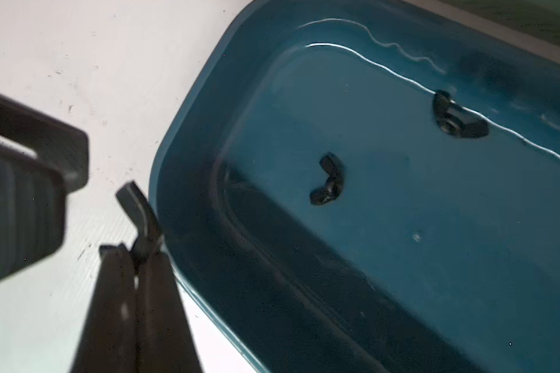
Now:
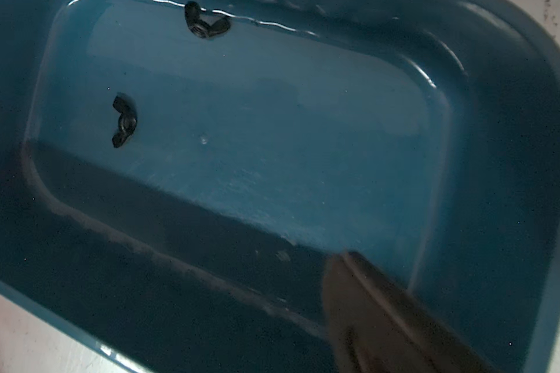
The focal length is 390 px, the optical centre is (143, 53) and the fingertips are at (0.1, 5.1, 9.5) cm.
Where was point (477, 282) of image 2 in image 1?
out of view
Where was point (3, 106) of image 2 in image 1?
[215, 125]
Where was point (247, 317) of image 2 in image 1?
out of view
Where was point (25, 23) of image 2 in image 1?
[257, 55]
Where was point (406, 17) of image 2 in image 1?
out of view
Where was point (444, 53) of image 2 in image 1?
out of view
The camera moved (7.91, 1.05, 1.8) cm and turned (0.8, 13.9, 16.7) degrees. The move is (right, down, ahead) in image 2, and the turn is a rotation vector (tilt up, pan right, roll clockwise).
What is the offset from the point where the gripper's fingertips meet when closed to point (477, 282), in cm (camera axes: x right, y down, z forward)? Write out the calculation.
Match in image 1: out of view, so can't triangulate
Depth by eye ≈ 14.8 cm
Right of the camera ≈ 12.8 cm
Down from the camera ≈ 8.1 cm
Offset = (right, down, depth) - fingertips = (12.8, 8.1, 14.8) - (0.1, 5.1, 9.5) = (12.7, 3.0, 5.3) cm
Between the fingers? no
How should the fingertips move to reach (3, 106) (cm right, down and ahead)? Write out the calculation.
Match in image 1: (215, 125)
Lens distortion: small
With the camera's turn undone = (215, 125) rotated by (-0.8, -13.9, -16.7) degrees = (139, 119)
Disparity in x = 139 - 3 = 136 px
Pixels from centre = 139 - 143 = -4 px
Depth = (focal length · move right - pixels from centre · move ahead) / disparity = (390 · 7.91 - (-4) · 1.8) / 136 = (3084.9 - (-7.2)) / 136 = 3092.1 / 136 = 22.7 cm
Right of the camera ≈ -8.2 cm
Down from the camera ≈ 2.9 cm
Offset = (right, down, depth) - fingertips = (-8.2, 2.9, 22.7) - (0.1, 5.1, 9.5) = (-8.3, -2.2, 13.2) cm
Between the fingers? no
